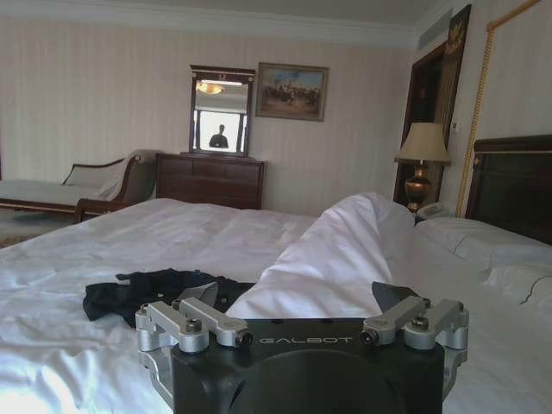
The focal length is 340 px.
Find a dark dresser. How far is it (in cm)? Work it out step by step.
Location: (228, 181)
Opposite edges: (157, 176), (262, 184)
Size in the image = √((262 − 157)² + (184 − 176)²) = 105 px
True size ≈ 113.2 cm
Distance = focal length × true size ÷ size in the image = 340 × 113.2 ÷ 105 = 366.6 cm
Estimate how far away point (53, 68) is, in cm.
393.2
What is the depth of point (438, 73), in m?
3.38
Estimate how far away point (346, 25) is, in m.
3.79
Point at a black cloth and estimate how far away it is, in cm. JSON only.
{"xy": [164, 285], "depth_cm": 88.2}
